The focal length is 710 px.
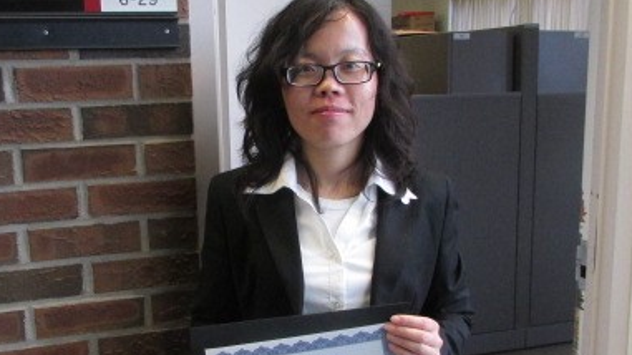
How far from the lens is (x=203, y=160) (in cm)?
123

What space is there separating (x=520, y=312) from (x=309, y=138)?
11.2ft

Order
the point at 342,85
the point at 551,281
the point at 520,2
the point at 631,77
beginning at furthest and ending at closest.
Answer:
the point at 520,2
the point at 551,281
the point at 631,77
the point at 342,85

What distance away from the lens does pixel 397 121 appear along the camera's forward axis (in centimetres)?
116

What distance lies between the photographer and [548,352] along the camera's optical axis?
163 inches

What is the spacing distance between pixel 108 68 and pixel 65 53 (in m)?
0.07

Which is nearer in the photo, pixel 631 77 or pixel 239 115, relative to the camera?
pixel 239 115

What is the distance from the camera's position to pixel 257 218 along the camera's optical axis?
110 centimetres

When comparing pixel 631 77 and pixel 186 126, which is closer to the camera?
pixel 186 126

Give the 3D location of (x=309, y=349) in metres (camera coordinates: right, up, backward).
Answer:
(-0.01, -0.25, -1.02)

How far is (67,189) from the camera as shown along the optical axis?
1118mm

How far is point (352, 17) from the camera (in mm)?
1081

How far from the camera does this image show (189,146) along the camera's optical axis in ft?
3.90

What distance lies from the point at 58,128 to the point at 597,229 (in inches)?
46.3

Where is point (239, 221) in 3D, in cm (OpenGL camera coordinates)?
(-12, -7, -110)

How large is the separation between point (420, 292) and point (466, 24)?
10848 millimetres

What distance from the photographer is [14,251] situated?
110 cm

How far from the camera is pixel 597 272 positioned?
1.63 m

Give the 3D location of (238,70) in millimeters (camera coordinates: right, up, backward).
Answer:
(-144, 196, -1302)

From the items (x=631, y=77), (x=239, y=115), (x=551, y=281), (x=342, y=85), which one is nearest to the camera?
(x=342, y=85)

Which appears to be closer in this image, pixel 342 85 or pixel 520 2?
pixel 342 85

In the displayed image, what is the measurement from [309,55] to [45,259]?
53 cm

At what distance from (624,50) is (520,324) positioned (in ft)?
9.53
